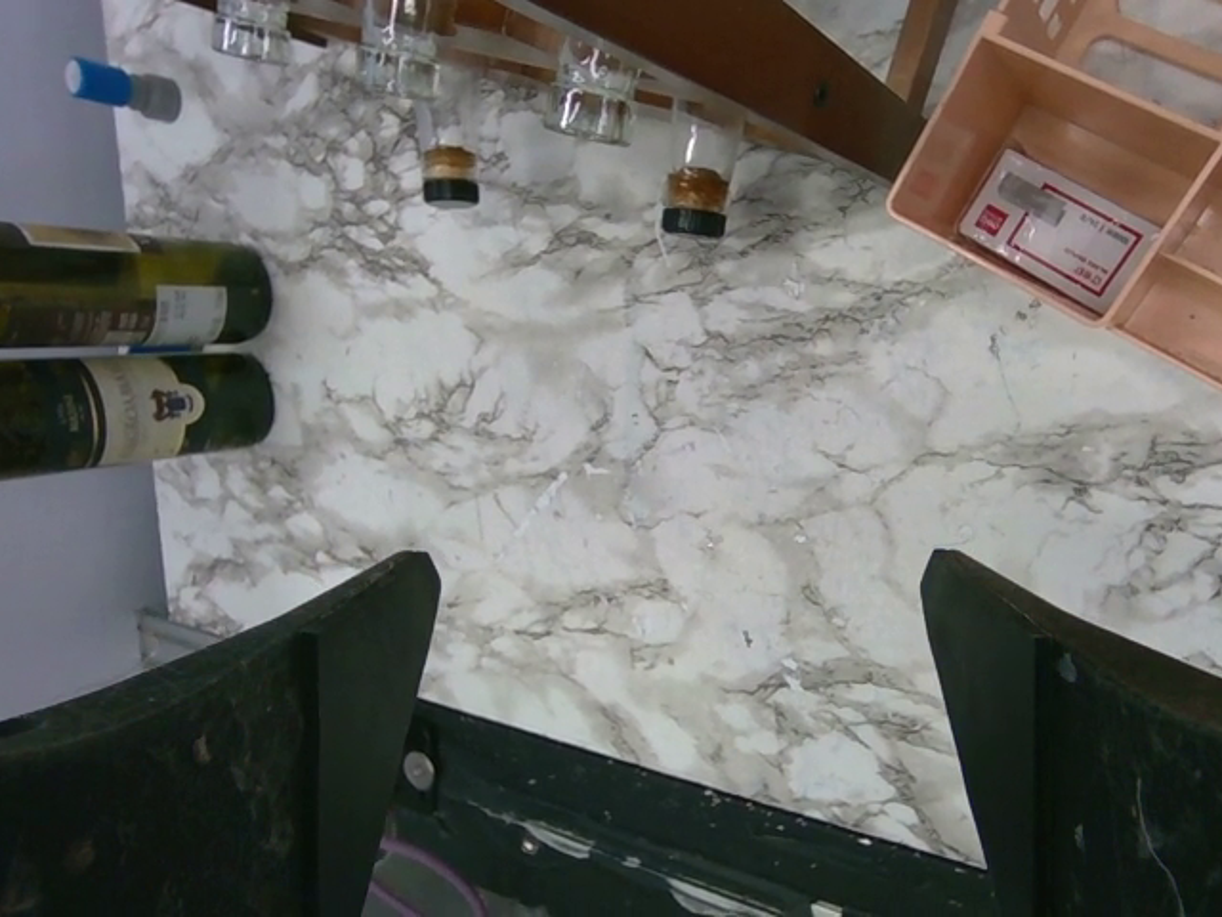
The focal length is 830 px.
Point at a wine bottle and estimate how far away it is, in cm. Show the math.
Location: (0, 419)
Edge pixels: (83, 360), (85, 467)
Apparent span = √((85 − 83)² + (467 − 360)²) = 107 px
Physical span ≈ 6.7 cm
Distance from the camera = focal length × physical span / apparent span = 830 × 6.7 / 107 = 52.0 cm
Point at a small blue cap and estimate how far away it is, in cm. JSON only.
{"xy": [96, 81], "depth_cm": 57.8}
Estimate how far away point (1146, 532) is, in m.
0.339
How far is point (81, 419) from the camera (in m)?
0.505
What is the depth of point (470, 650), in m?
0.548
